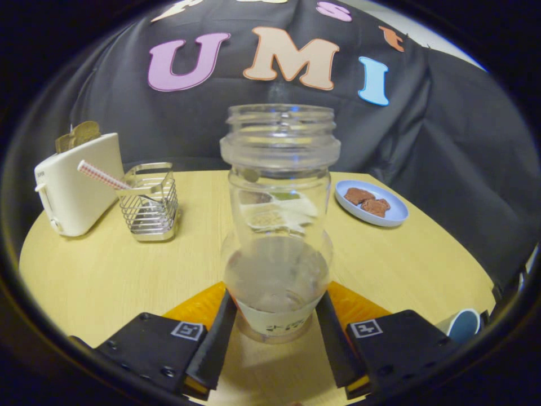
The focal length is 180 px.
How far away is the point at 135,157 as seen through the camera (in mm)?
530

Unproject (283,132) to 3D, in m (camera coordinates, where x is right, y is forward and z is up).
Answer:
(0.004, 0.058, 0.027)

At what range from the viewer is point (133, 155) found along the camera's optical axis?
52.4 cm

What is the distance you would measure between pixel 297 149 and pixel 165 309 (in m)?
0.204

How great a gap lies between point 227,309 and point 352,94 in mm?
861

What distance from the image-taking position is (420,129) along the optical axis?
0.682 m

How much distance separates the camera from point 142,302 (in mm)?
136

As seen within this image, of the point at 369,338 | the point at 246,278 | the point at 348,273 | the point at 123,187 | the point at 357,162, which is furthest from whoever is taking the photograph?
the point at 357,162

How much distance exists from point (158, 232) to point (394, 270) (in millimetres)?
361

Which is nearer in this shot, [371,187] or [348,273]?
[348,273]

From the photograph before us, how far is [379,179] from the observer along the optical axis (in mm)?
820

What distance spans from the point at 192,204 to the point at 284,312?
1.020 ft

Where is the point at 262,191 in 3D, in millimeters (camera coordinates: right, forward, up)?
(-3, 67, 5)

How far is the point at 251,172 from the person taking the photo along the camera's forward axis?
2.54 inches

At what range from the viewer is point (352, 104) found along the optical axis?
61.6 centimetres

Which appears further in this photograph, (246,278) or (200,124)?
(200,124)

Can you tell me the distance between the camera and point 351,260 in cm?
24.6

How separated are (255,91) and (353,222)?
1.847ft

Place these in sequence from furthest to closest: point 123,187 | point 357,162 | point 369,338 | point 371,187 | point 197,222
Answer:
point 357,162 > point 371,187 > point 197,222 > point 123,187 > point 369,338

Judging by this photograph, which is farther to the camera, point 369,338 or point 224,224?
point 224,224

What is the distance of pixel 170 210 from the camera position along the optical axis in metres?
0.244

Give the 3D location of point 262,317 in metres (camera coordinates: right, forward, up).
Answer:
(-0.005, 0.088, -0.076)

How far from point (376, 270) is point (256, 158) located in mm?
266
